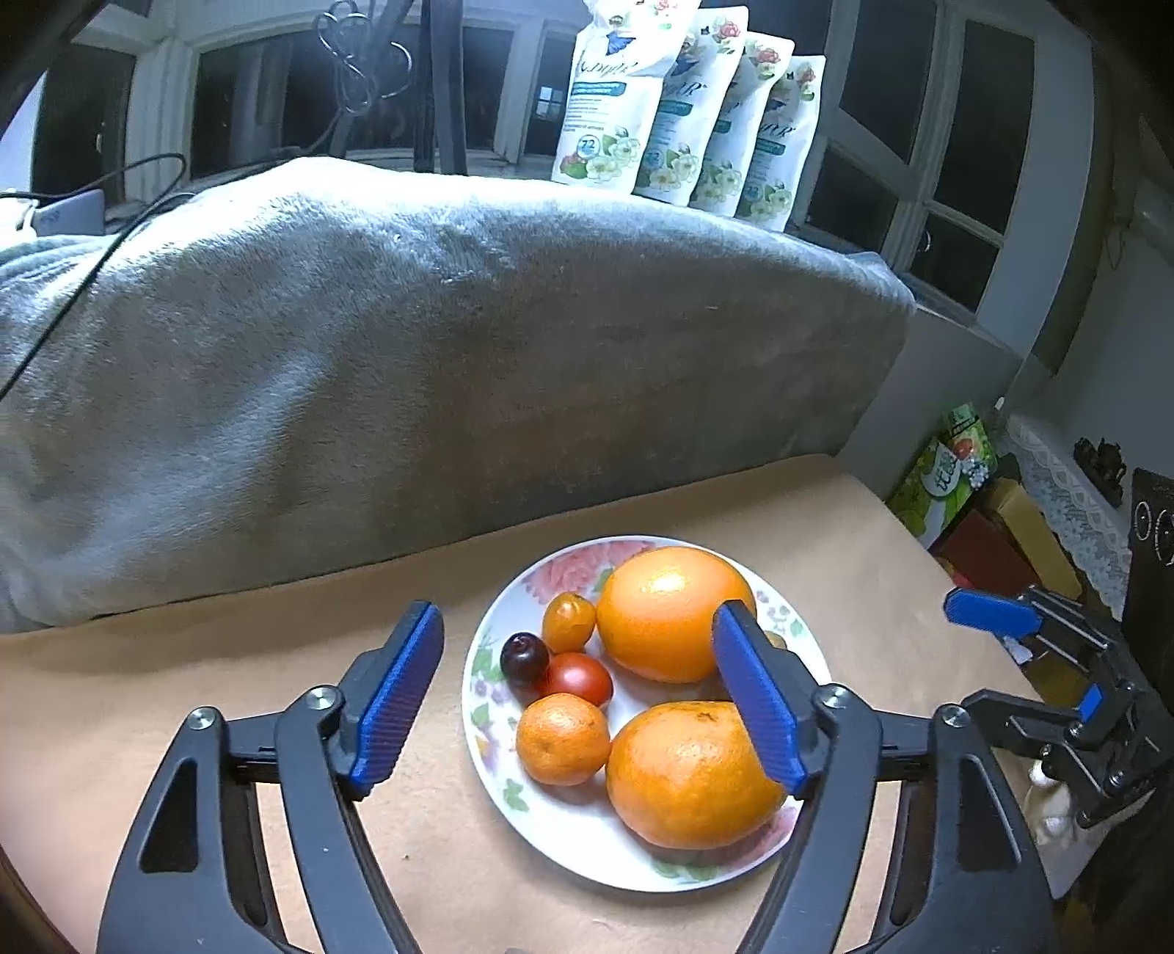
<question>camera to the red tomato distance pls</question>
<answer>Around 0.180 m.</answer>
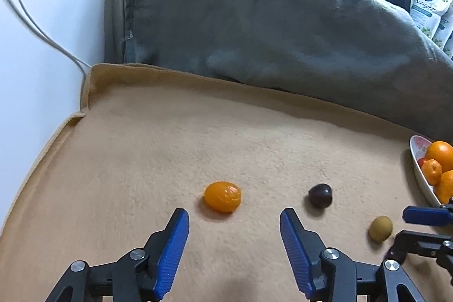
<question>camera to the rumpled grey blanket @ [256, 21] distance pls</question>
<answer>Around 0.206 m.</answer>
